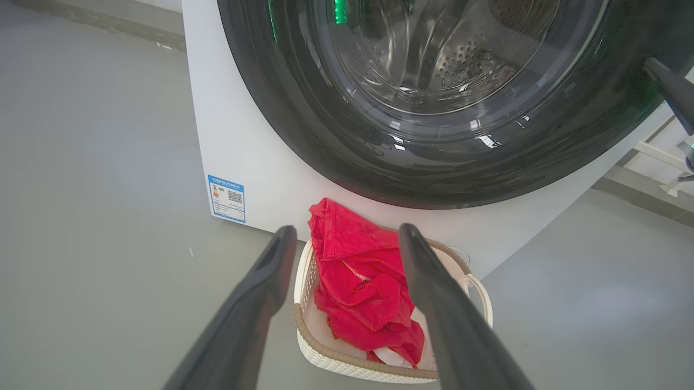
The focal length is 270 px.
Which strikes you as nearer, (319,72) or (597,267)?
(319,72)

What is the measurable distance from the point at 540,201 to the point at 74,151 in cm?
87.3

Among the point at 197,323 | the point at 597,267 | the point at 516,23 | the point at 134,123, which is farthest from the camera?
the point at 597,267

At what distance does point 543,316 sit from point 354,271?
59.9 centimetres

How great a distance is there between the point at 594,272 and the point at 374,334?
99.3cm

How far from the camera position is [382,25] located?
295 mm

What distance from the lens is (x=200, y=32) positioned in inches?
11.91

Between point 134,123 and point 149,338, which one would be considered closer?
point 149,338

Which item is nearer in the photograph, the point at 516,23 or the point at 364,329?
the point at 516,23

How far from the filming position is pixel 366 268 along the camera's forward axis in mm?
450

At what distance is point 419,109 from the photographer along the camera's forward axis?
1.168ft

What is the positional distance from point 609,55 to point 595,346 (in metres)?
0.813

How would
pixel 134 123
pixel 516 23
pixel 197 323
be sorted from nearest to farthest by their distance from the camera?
pixel 516 23 → pixel 197 323 → pixel 134 123

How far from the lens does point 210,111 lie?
377 mm

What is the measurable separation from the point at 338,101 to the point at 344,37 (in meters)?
0.073

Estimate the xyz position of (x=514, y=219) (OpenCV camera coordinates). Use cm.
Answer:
(26.6, 1.9, 41.7)

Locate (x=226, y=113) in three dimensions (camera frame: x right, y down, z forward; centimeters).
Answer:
(-17.8, -13.7, 37.6)

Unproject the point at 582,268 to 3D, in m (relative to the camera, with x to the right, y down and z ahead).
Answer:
(0.838, 0.220, 0.909)

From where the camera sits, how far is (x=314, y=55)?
11.98 inches

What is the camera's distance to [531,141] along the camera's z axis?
335mm

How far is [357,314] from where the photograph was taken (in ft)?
1.387

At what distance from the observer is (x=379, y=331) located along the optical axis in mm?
415

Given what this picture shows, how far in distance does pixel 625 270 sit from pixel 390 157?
1.291 meters
